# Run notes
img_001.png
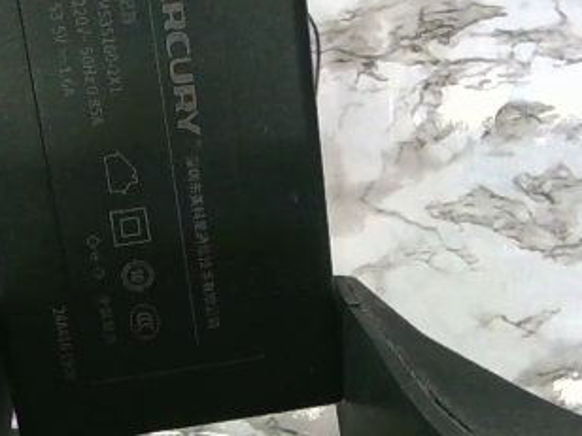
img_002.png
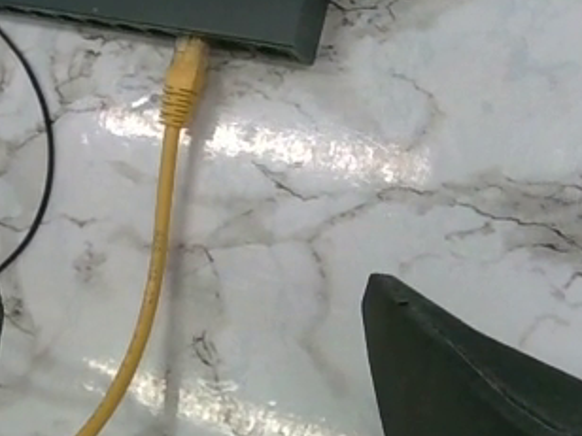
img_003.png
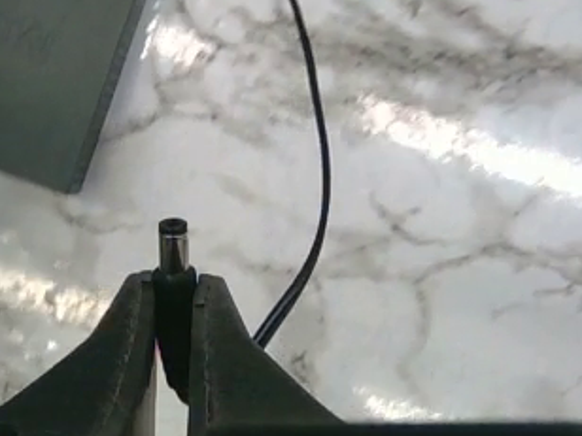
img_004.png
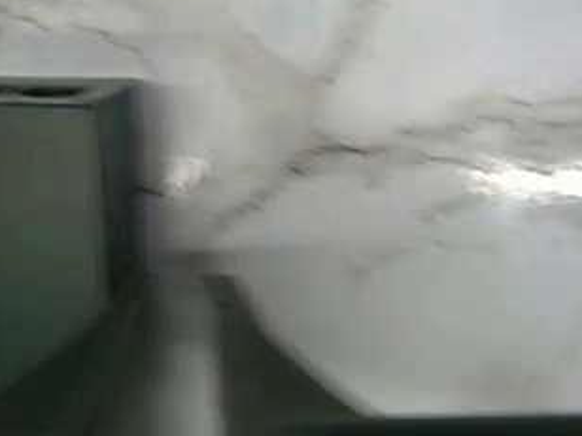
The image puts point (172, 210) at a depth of 15.3 centimetres.
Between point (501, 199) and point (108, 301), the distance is 7.7 centimetres.
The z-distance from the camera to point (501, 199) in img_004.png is 14.6 centimetres.
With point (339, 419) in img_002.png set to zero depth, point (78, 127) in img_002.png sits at 4.1 centimetres.
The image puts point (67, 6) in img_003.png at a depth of 26.1 centimetres.
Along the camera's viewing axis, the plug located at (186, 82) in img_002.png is 27.3 centimetres out.
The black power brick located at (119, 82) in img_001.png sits 11.3 centimetres from the camera.
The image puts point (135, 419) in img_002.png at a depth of 28.7 centimetres.
